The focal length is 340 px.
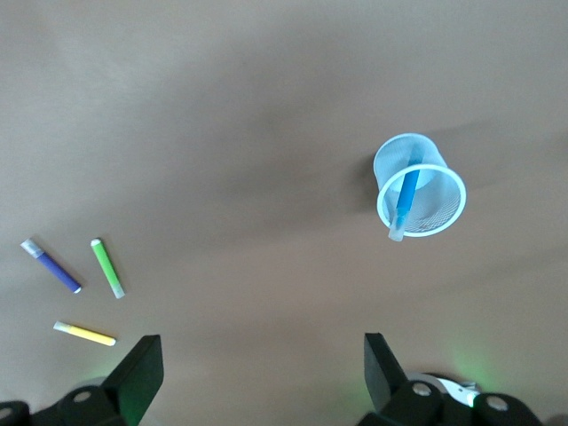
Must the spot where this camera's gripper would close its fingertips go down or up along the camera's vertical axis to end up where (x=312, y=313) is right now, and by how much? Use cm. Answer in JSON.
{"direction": "down", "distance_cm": 11.8}

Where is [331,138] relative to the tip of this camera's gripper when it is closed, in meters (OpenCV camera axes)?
(0.069, -0.156, 0.276)

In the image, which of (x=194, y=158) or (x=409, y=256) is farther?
(x=409, y=256)

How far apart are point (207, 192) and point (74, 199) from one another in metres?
0.23

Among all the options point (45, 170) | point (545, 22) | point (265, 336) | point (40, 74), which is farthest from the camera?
point (265, 336)

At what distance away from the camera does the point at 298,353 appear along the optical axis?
68.2 centimetres

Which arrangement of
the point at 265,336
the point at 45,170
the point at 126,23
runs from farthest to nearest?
the point at 265,336
the point at 45,170
the point at 126,23

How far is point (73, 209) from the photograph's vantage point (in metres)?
0.56

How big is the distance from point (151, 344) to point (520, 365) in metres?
0.71

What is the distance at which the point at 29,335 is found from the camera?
78.7 cm

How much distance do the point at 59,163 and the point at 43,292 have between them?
0.33 m

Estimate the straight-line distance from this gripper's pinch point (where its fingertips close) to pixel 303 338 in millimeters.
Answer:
525

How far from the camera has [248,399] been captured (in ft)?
2.63

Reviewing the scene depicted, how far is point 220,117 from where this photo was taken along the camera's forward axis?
445mm

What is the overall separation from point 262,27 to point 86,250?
0.49m

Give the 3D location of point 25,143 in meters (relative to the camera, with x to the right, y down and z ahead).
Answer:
(-0.391, -0.107, 0.509)

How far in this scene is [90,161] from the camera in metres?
0.51

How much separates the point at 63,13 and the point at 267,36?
247mm

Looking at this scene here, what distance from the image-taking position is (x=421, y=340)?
61.3cm

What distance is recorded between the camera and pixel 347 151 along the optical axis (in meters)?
0.45

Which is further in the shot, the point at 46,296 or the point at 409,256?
the point at 46,296

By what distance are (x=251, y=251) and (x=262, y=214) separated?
0.08 meters

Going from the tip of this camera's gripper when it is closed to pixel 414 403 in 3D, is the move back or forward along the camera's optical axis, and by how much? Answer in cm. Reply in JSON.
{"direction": "back", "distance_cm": 6.7}

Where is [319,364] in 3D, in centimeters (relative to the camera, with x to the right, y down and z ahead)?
(6.7, 30.3, 69.2)

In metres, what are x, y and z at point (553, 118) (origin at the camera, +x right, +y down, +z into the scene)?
(0.306, -0.110, 0.390)

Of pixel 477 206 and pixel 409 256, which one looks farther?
pixel 409 256

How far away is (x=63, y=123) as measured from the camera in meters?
0.48
